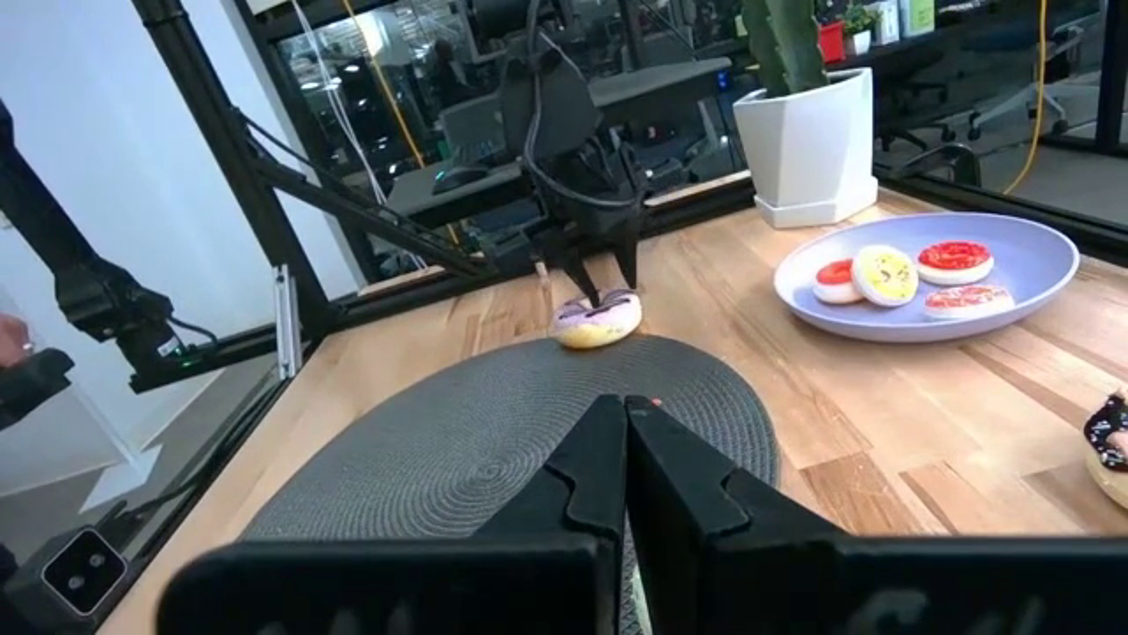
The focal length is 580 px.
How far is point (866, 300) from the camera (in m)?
0.438
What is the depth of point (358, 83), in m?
3.340
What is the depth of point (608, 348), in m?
0.501
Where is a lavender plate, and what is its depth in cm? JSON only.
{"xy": [1031, 249], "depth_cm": 41.2}
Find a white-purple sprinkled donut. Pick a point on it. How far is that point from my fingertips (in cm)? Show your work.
Where the fingertips would meet: at (630, 418), depth ≈ 10.9 cm
White-purple sprinkled donut: at (589, 327), depth ≈ 49.1 cm
Ahead = object depth − fingertip depth = 49.1 − 10.9 = 38.2 cm
Right of the fingertips ≈ 0.3 cm
Down from the fingertips ≈ -1.2 cm
Distance = √(ahead² + right² + down²) = √(38.2² + 0.3² + (-1.2)²) = 38.2 cm
